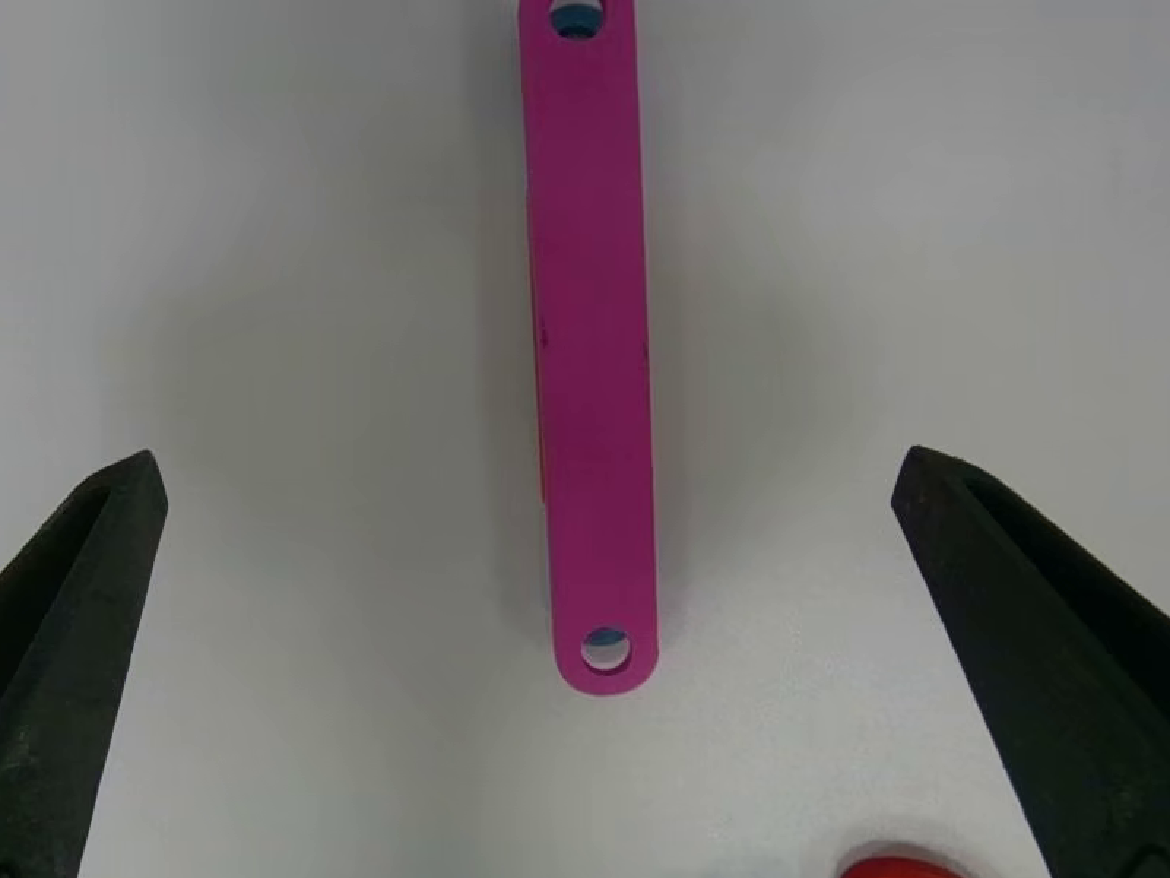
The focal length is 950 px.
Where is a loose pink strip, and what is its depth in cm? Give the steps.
Position in the image: (590, 349)
Edge pixels: (537, 348), (648, 344)
Size in the image = √((648 − 537)² + (348 − 344)²) = 111 px
True size ≈ 2.0 cm
Distance from the camera = focal length × true size ÷ size in the image = 950 × 2.0 ÷ 111 = 17.1 cm
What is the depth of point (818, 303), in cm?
18.1
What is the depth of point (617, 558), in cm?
17.5
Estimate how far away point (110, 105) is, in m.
0.18
